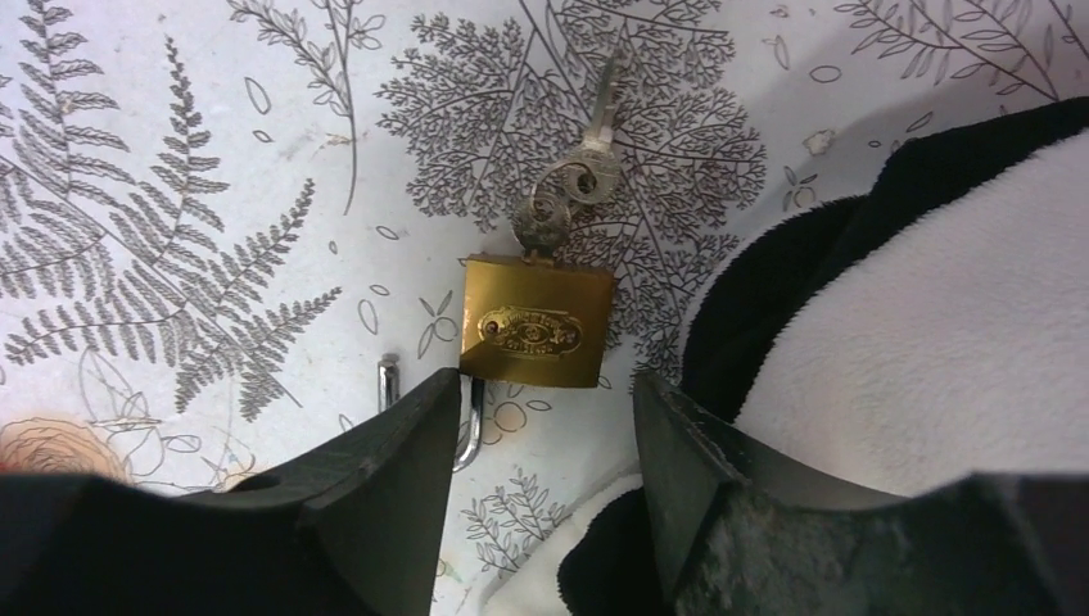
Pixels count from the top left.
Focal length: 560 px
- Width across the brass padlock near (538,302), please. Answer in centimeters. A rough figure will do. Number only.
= 4
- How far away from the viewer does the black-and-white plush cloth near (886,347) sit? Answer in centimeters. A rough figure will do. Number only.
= 9
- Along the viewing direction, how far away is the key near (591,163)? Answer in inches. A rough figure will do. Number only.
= 5
